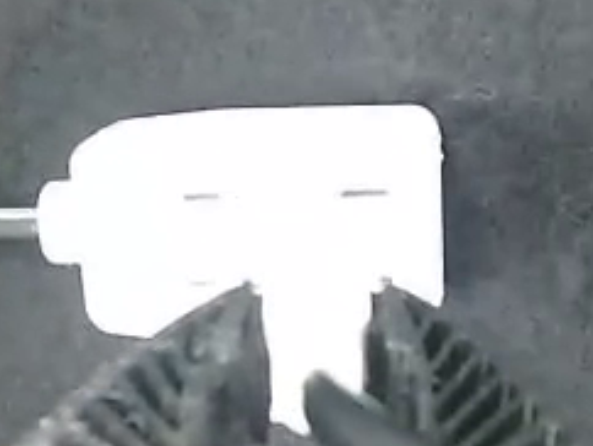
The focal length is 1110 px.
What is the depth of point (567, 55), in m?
0.153
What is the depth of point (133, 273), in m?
0.140
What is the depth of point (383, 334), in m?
0.120
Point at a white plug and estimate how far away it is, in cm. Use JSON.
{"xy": [302, 204], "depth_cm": 13.7}
